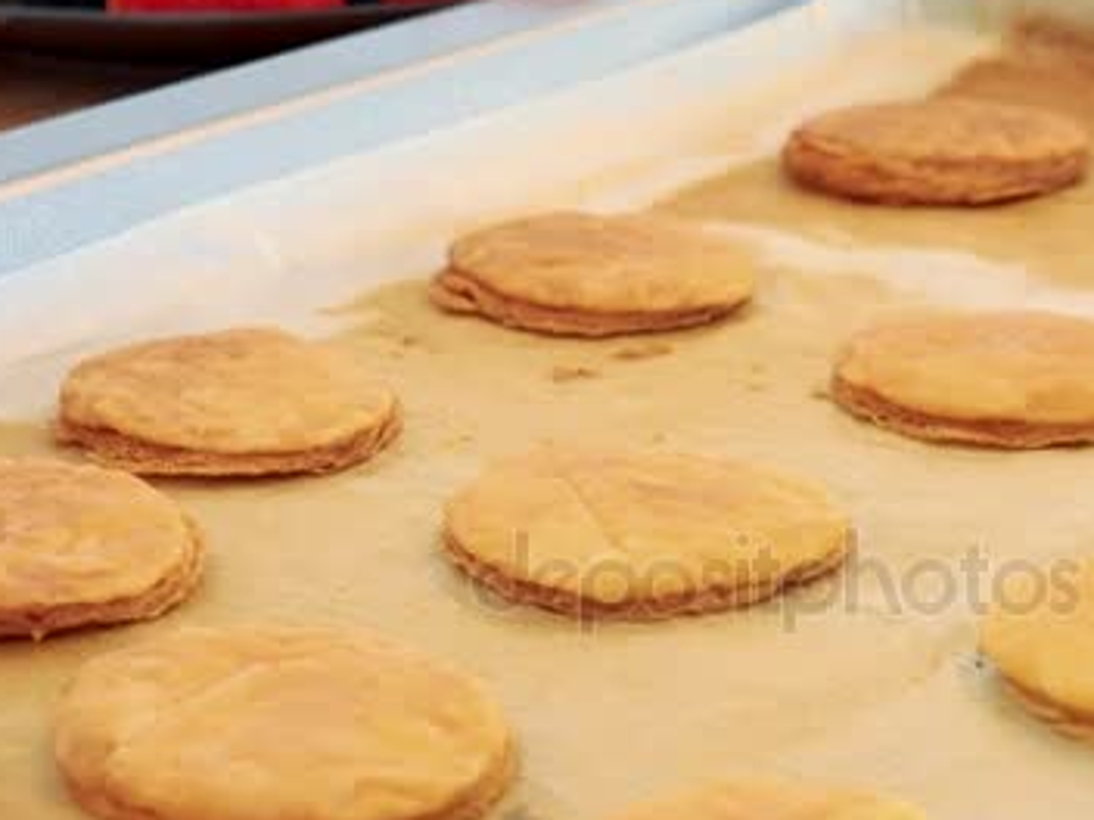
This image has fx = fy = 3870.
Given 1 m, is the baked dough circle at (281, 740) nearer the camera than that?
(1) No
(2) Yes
(2) Yes
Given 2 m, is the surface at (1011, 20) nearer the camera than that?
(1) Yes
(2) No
(1) Yes
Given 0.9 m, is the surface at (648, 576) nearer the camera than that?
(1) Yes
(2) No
(1) Yes
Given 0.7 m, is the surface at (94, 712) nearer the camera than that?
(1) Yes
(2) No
(1) Yes
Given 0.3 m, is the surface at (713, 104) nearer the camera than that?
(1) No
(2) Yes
(1) No
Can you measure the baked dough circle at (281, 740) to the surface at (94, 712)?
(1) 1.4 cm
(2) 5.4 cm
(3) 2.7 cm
(3) 2.7 cm
